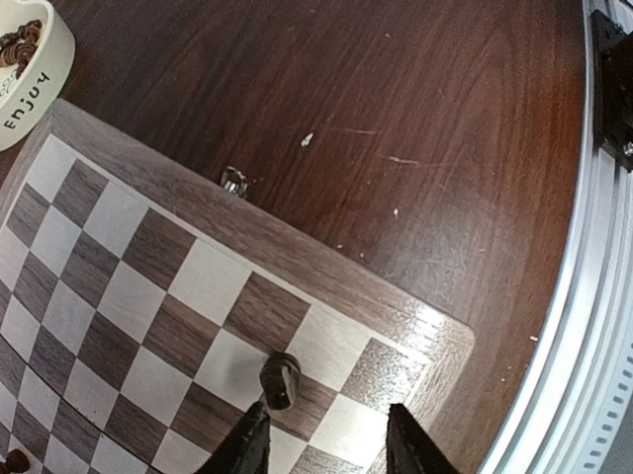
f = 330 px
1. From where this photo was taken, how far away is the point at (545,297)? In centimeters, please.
The depth is 18.0 cm.
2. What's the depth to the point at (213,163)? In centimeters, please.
17.6 cm from the camera.
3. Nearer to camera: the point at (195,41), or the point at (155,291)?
The nearer one is the point at (155,291).
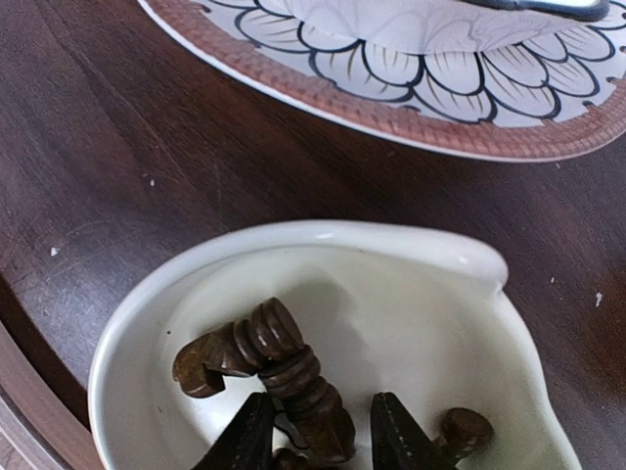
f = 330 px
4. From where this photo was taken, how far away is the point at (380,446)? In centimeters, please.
The depth is 8.4 cm.
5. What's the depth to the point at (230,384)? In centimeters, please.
9.8 cm from the camera.
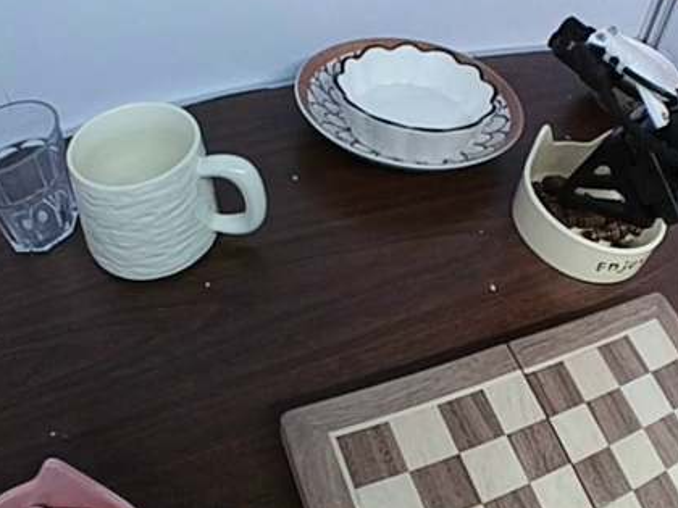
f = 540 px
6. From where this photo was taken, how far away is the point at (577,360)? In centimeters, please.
The depth is 31.4 cm.
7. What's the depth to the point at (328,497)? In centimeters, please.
25.6 cm from the camera.
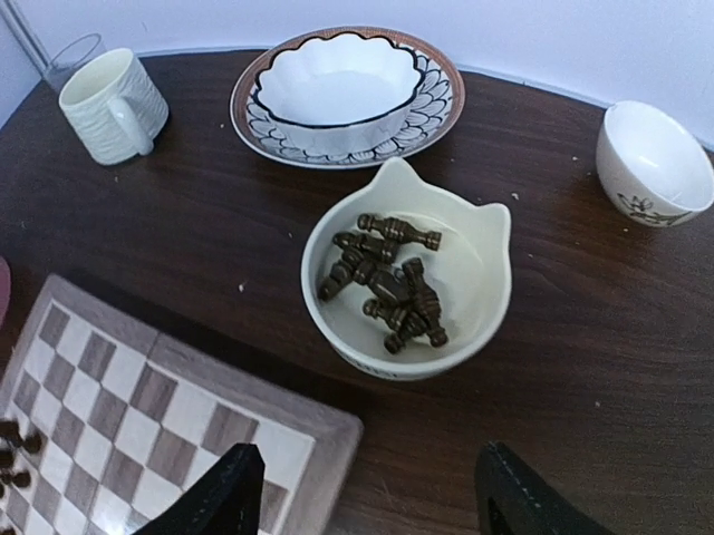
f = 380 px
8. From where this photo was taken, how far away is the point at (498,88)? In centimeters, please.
The depth is 35.0 cm.
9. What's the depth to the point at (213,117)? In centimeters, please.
34.9 cm from the camera.
